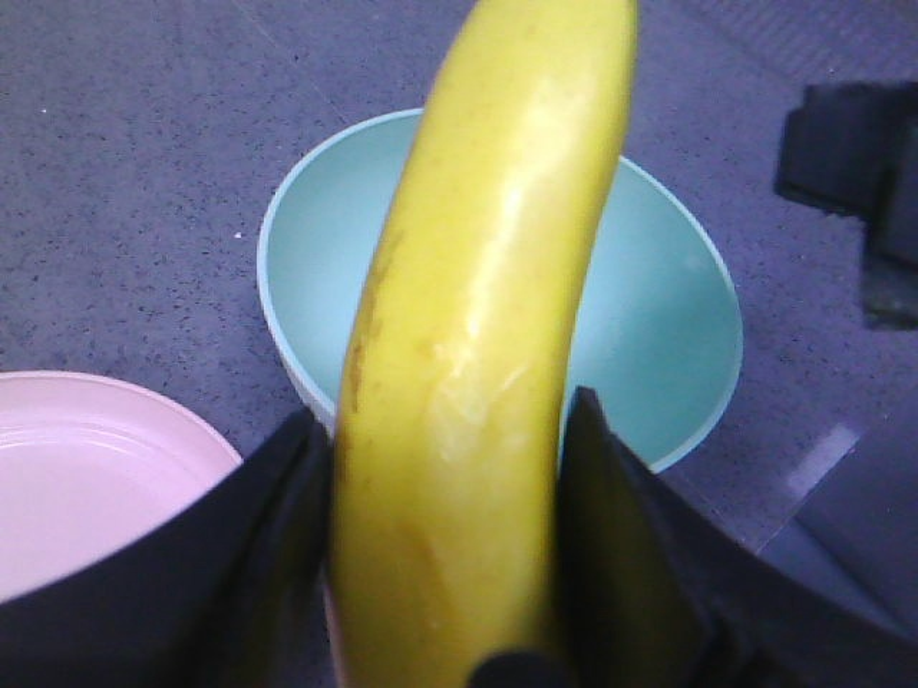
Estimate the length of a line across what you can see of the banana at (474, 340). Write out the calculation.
True size ≈ 3.4 cm
Edges: (354, 325), (566, 353)
Size in the image = √((566 - 354)² + (353 - 325)²) = 214 px
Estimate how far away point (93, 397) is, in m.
0.295
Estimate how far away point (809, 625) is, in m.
0.069
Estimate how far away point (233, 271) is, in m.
0.376
